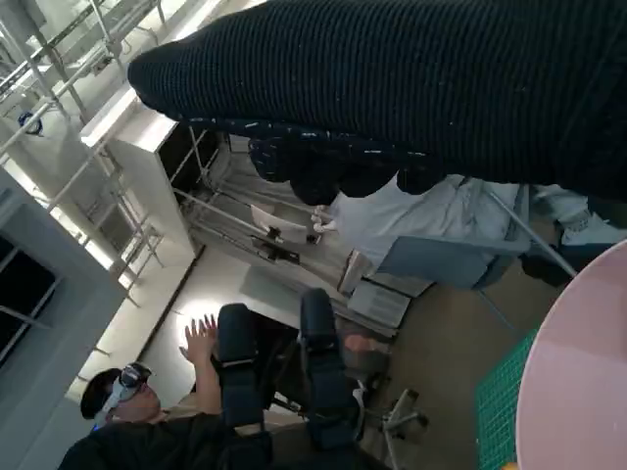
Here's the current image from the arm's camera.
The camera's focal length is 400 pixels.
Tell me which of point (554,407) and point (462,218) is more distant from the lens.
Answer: Point (462,218)
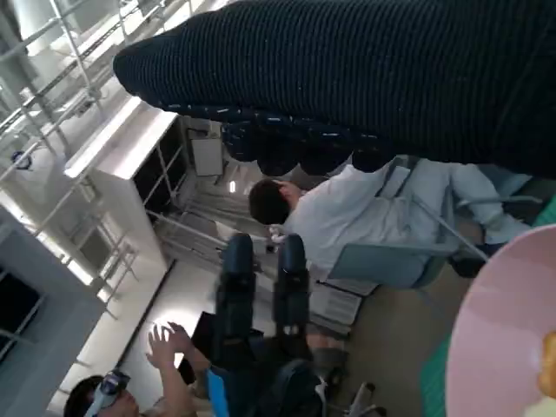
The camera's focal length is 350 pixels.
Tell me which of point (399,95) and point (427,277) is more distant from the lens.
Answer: Point (427,277)
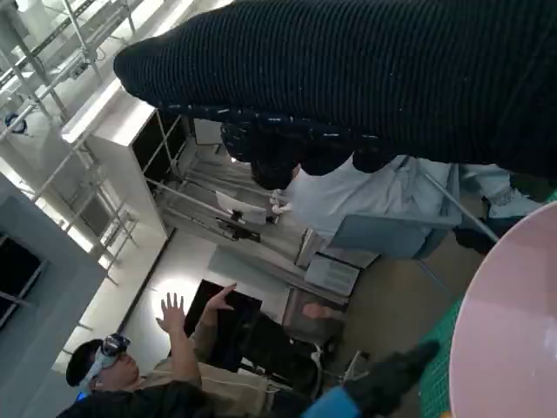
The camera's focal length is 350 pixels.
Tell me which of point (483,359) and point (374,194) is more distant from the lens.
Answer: Point (374,194)
